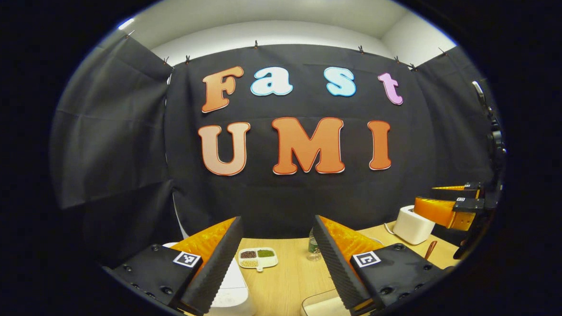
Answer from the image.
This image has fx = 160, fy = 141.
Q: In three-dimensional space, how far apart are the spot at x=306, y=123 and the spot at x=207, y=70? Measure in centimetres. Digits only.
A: 81.2
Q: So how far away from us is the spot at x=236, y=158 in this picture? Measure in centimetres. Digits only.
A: 79.9
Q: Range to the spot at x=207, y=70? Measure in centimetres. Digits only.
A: 81.5
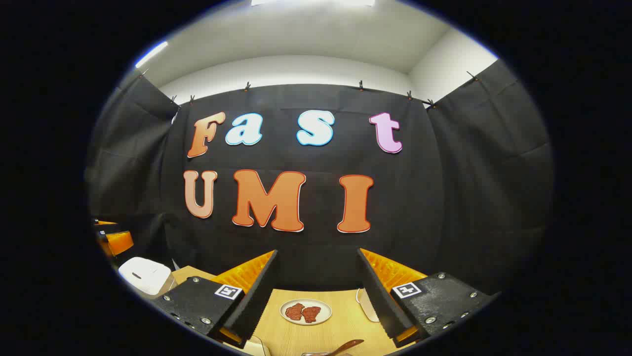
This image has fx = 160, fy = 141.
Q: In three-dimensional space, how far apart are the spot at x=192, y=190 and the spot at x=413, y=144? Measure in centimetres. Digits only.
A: 129.9
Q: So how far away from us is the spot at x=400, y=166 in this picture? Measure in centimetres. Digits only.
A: 73.4
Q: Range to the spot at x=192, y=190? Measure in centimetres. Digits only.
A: 69.1
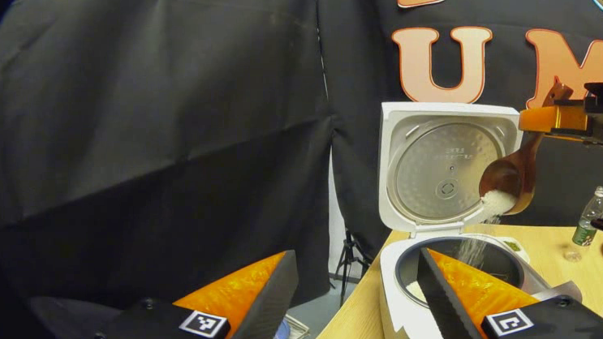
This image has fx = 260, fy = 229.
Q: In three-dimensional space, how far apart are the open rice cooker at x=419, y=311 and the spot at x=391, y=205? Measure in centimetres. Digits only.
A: 20.4
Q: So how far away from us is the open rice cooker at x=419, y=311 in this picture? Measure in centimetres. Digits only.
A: 24.5
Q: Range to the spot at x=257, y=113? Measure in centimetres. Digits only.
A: 66.8
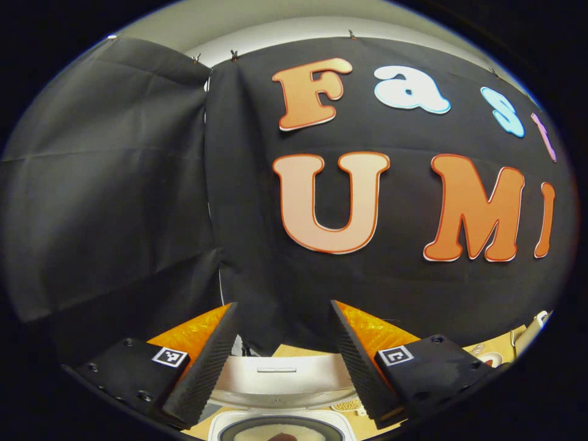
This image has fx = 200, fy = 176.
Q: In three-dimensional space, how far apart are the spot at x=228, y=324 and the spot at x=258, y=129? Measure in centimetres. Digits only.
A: 69.8
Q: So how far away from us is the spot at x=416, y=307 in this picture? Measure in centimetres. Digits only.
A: 45.0
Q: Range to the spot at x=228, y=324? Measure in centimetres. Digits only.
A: 10.9
